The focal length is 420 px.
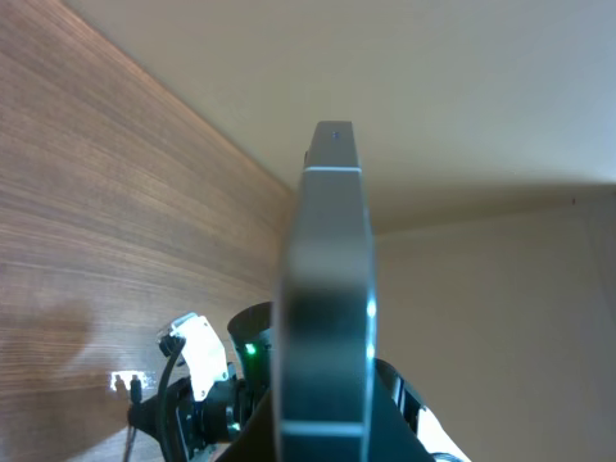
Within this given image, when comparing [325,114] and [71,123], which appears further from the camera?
[325,114]

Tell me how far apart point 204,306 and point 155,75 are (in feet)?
1.035

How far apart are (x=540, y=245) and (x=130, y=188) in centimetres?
98.0

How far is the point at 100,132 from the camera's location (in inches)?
18.34

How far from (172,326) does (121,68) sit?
0.318 m

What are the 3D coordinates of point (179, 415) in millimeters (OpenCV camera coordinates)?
(-109, 156, 358)

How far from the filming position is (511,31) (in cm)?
49.5

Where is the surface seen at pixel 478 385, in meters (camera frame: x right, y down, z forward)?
(0.421, 0.382, 0.998)

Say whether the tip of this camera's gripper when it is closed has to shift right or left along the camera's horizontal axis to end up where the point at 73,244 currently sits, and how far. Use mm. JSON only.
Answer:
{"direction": "left", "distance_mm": 231}

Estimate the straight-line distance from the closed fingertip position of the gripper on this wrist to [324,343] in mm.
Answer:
42

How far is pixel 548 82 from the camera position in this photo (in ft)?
1.941

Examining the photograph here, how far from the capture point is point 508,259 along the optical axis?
1061 mm

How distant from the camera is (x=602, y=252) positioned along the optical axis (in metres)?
0.973

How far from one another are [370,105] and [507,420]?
80.5 cm

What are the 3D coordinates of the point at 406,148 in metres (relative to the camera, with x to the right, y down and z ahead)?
(0.183, -0.153, 0.762)

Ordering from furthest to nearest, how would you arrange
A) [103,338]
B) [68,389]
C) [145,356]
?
1. [145,356]
2. [103,338]
3. [68,389]

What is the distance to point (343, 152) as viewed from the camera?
0.292 feet

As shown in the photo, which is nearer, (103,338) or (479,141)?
(103,338)

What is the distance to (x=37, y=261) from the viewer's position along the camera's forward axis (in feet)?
1.244

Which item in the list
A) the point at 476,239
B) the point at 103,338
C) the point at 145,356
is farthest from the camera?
the point at 476,239

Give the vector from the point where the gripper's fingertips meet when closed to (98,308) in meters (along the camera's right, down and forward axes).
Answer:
(-0.215, 0.044, 0.333)

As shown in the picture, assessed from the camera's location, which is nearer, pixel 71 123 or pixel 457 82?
pixel 71 123

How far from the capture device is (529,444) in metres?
0.916

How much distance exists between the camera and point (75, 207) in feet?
1.384

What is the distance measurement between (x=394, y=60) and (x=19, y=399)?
0.536 m

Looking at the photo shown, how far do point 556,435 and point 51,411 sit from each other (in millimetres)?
995

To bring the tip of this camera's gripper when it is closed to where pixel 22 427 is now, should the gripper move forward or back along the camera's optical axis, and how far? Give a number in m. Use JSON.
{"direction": "forward", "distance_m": 0.252}
